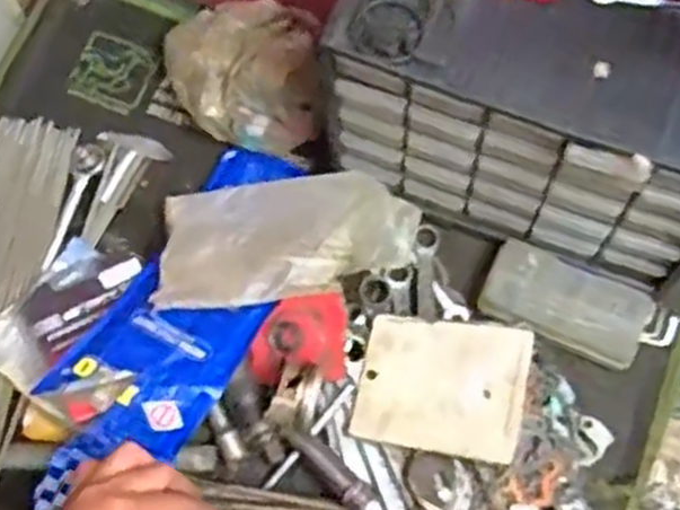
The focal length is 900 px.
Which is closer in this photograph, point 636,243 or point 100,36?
point 636,243

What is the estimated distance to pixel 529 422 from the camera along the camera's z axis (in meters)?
0.682

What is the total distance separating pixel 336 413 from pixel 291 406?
4.6 cm

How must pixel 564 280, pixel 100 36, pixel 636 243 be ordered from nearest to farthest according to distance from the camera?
pixel 636 243 < pixel 564 280 < pixel 100 36

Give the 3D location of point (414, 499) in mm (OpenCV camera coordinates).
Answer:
(56, 183, 673)

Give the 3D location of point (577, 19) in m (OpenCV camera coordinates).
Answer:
(0.160, -0.158, 0.608)

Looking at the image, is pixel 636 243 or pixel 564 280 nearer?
pixel 636 243

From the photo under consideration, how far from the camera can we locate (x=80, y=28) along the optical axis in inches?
32.79

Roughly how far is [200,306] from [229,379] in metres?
0.062

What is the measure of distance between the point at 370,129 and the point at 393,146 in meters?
0.028

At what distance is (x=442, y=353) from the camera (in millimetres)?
680

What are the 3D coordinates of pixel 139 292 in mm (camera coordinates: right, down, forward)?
(-159, 30, 709)

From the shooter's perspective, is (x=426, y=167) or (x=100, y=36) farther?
(x=100, y=36)

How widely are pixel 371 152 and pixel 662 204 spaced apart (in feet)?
0.744

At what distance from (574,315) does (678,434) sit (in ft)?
0.401

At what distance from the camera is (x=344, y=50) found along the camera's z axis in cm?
61.0

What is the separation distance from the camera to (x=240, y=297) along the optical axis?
2.301 ft

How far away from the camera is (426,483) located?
2.210 ft

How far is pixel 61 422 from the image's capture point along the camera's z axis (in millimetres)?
721

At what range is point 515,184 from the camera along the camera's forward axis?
0.683m

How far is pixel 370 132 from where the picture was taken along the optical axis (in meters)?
0.691

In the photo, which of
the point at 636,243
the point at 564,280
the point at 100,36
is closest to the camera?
the point at 636,243

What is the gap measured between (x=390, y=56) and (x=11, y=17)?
46.0 centimetres
